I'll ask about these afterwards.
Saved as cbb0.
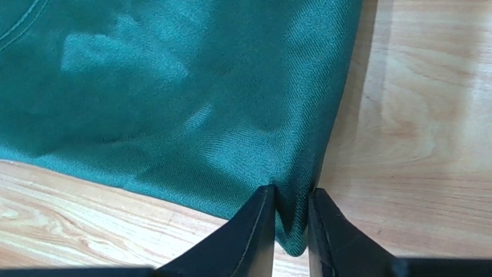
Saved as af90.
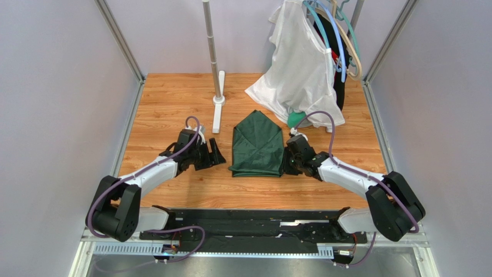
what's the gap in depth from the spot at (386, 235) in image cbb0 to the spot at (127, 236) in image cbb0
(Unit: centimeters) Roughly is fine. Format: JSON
{"answer_cm": 7}
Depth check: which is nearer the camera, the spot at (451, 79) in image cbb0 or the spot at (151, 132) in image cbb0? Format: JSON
{"answer": "spot at (451, 79) in image cbb0"}
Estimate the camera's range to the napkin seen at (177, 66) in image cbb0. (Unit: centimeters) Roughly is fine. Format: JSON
{"answer_cm": 17}
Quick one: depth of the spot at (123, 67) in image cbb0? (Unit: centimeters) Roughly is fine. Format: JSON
{"answer_cm": 18}
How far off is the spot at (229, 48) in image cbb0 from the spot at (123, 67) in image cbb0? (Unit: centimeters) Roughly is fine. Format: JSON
{"answer_cm": 5}
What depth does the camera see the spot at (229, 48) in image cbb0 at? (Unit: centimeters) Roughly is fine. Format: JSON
{"answer_cm": 16}
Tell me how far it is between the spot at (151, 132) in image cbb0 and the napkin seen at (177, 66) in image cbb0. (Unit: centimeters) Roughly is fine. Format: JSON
{"answer_cm": 3}
